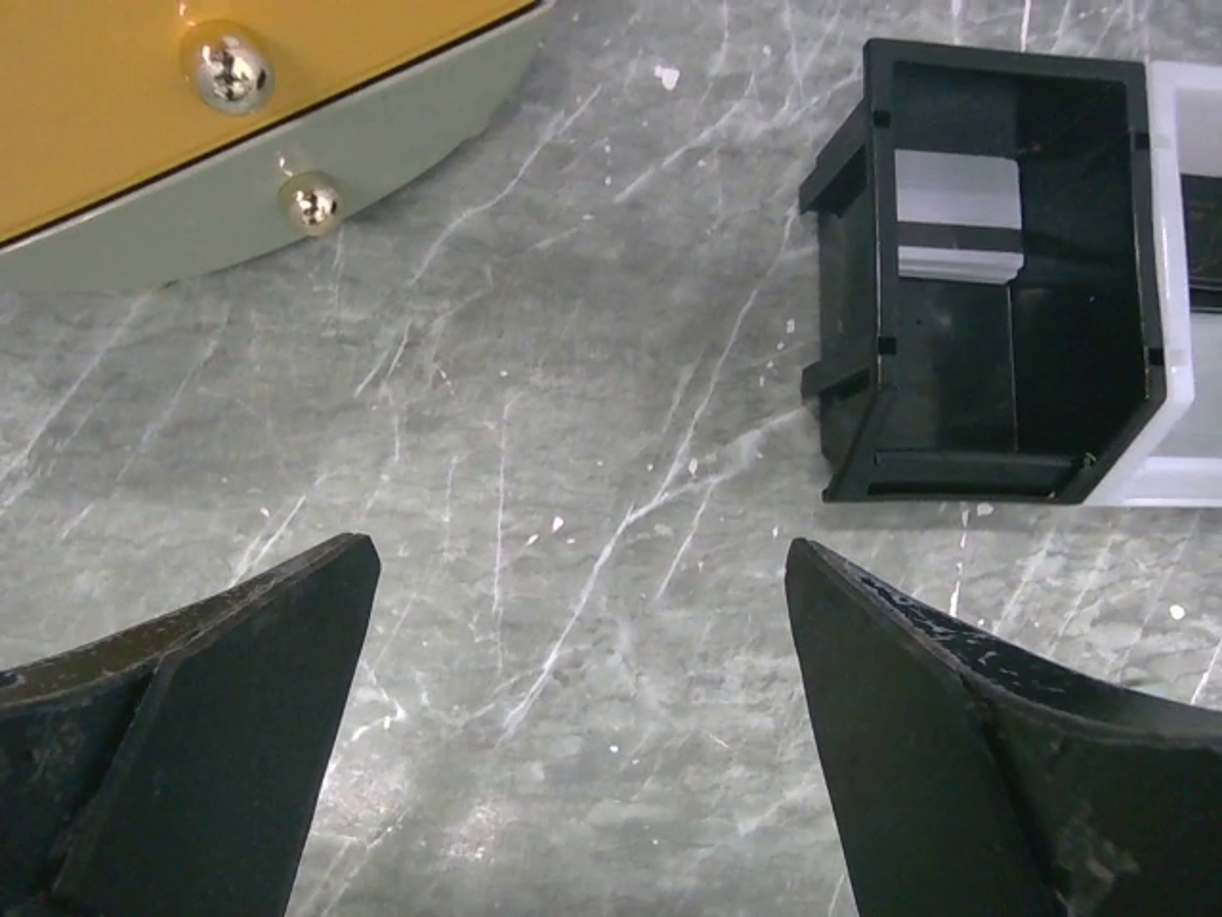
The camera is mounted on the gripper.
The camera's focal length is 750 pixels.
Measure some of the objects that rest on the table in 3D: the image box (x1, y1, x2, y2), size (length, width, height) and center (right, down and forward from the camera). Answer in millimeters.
black plastic bin: [800, 40, 1165, 502], [176, 122, 80], [152, -71, 326] mm

